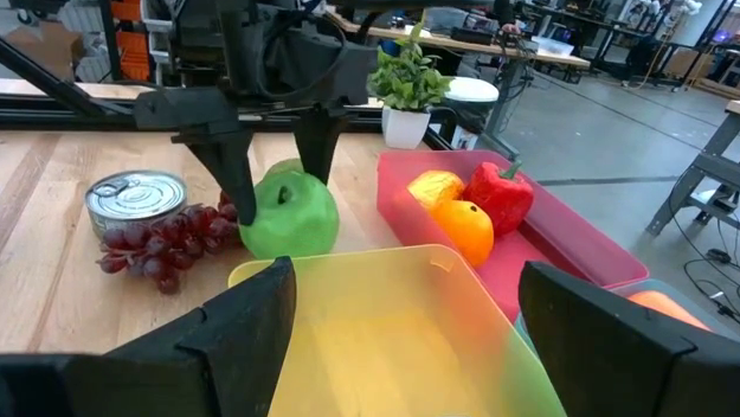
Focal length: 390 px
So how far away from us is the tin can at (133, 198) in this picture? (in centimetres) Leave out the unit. 35.5
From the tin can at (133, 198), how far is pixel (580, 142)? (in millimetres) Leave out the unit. 3637
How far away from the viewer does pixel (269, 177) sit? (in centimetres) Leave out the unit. 31.5
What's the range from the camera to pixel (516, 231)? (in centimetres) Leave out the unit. 49.3
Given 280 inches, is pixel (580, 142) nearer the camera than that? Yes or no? Yes.
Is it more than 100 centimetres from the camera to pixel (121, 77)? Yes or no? Yes.
